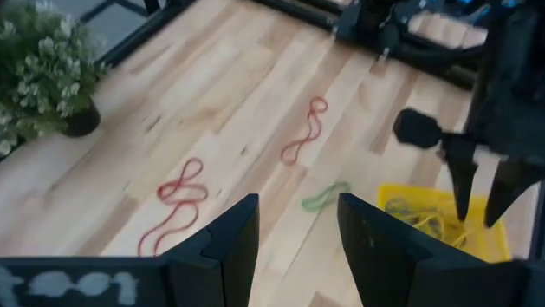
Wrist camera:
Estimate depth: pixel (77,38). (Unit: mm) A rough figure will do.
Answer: 341
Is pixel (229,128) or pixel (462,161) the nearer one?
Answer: pixel (462,161)
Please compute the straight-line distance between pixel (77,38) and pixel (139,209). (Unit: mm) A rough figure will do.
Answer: 230
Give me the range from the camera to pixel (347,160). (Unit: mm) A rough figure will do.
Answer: 443
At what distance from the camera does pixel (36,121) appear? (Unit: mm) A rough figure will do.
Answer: 319
